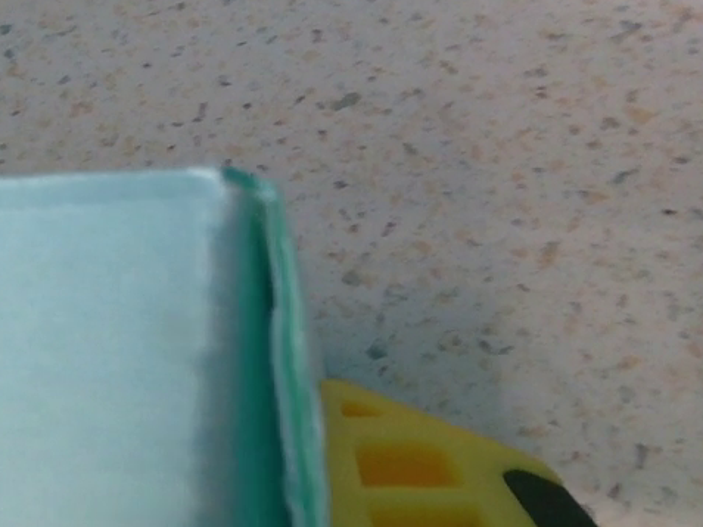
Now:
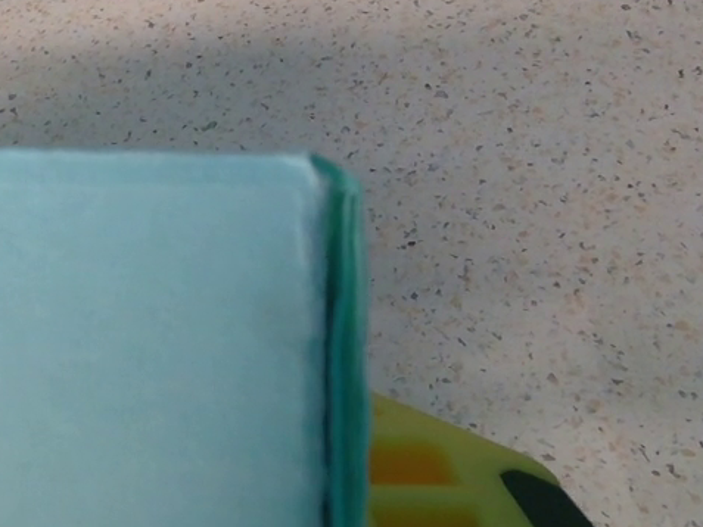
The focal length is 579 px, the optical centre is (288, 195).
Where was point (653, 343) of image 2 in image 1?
out of view
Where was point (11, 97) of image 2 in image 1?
[4, 30]
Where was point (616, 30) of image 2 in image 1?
out of view
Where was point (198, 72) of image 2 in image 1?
out of view
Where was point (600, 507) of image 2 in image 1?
out of view
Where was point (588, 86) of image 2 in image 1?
out of view
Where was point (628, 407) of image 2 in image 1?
out of view
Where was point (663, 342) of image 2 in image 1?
out of view
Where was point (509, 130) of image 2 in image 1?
out of view
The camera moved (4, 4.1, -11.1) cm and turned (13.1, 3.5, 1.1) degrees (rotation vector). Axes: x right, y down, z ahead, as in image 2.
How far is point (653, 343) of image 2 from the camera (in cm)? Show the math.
In image 1: out of view, so can't triangulate
Depth by eye ≈ 18.8 cm
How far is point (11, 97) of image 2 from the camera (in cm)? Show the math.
In image 1: (4, 30)
Lens distortion: small
Corrected for the turn = (4, 30) rotated by (-13.1, -3.5, -1.1) degrees = (-32, 169)
Disparity in y = 169 - 97 = 72 px
Pixels from centre = 169 - 195 = -26 px
Depth = (focal length × move down - pixels from centre × move ahead) / disparity = (579 × 4.1 - (-26) × (-11.1)) / 72 = (2373.9 - 288.6) / 72 = 2085.3 / 72 = 29.0 cm
